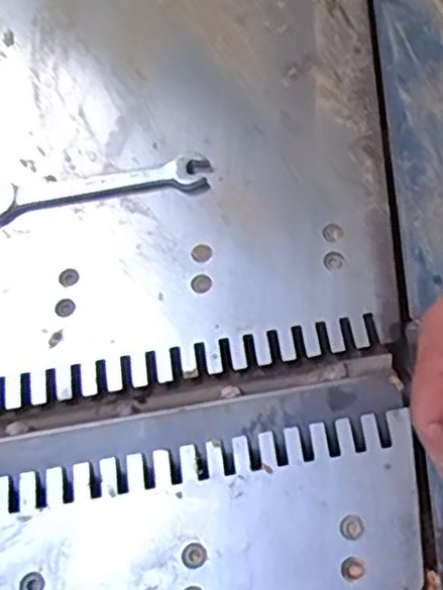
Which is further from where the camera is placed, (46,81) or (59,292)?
(46,81)

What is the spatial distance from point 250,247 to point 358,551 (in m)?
0.189

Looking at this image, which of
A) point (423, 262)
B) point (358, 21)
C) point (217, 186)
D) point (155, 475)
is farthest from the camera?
point (358, 21)

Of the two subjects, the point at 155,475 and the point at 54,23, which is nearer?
the point at 155,475

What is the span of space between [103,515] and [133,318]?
0.113 metres

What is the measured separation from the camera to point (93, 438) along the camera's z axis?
0.402 meters

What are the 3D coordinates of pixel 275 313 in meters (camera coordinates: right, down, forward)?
(0.032, 0.011, 0.421)

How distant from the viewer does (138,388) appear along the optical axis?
413 mm

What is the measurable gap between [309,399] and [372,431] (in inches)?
1.52

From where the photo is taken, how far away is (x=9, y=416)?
41.5 cm

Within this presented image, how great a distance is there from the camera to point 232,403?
1.315 ft

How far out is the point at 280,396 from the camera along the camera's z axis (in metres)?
0.397

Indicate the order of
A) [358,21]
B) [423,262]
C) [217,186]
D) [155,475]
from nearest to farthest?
[155,475] → [423,262] → [217,186] → [358,21]

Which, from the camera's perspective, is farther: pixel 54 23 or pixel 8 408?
pixel 54 23

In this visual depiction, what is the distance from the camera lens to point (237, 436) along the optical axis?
390 mm

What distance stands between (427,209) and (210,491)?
0.701ft

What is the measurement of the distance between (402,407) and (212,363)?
0.109m

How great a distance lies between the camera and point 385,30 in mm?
507

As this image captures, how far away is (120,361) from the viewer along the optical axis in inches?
16.49

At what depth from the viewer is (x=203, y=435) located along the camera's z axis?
0.394m

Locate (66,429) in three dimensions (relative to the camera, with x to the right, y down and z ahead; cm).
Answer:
(-8.4, 7.4, 40.9)

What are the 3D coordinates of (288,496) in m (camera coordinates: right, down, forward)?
(0.035, 0.105, 0.370)

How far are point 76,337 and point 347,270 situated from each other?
0.162 metres
